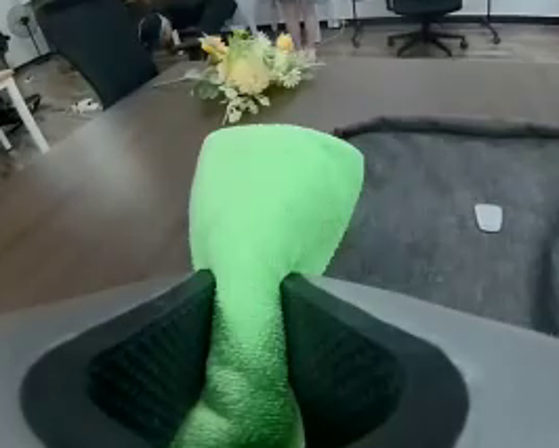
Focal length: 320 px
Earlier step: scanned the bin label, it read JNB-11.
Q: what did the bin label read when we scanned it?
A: The bin label read JNB-11.
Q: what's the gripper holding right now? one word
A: Cloth
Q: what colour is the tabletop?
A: Dark brown
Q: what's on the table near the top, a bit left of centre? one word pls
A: Flowers
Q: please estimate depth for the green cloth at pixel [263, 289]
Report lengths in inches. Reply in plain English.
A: Depth: 4.1 in.
